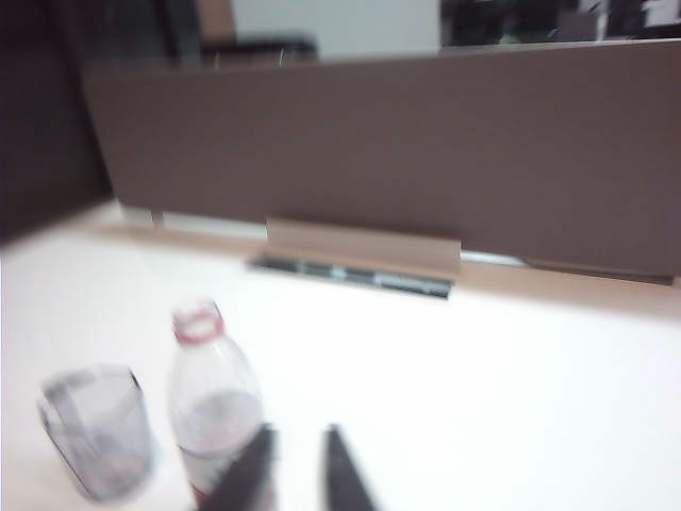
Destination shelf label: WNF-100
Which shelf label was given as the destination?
Shelf label WNF-100
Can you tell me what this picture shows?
A blurry view of a white table with a clear plastic bottle and a transparent cup on it, a gray-brown divider panel behind them, and dark gripper tips at the bottom edge.
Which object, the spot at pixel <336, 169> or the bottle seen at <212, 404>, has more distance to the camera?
The spot at pixel <336, 169> is the farther one.
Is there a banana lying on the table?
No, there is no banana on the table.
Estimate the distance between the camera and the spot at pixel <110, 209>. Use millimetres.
Around 1172 millimetres.
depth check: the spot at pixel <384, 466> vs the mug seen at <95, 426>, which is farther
The spot at pixel <384, 466>, by depth.
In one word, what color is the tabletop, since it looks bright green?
White
